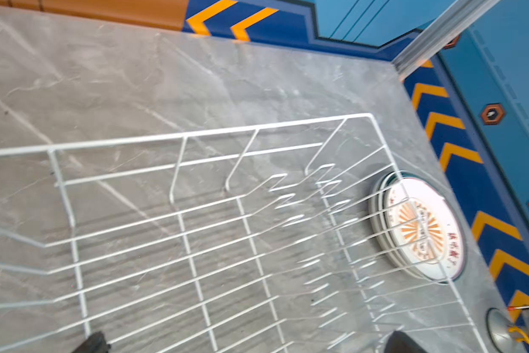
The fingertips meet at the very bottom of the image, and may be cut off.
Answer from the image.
Prompt: How close are the fingertips to the dish rack located at (x=194, y=242), distance-wise?
(A) 59.8 cm (B) 128.2 cm (C) 27.9 cm
Response: (C) 27.9 cm

